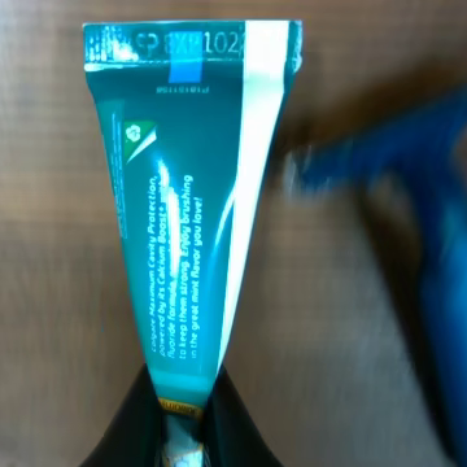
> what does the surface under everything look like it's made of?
Wood, or a wood-look finish
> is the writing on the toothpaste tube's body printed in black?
No, the writing on the tube's body is white.
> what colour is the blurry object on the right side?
It's blue.
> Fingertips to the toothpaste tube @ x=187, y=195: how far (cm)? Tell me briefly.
Measured at the fingertips, my distance to the toothpaste tube @ x=187, y=195 is 4.9 cm.
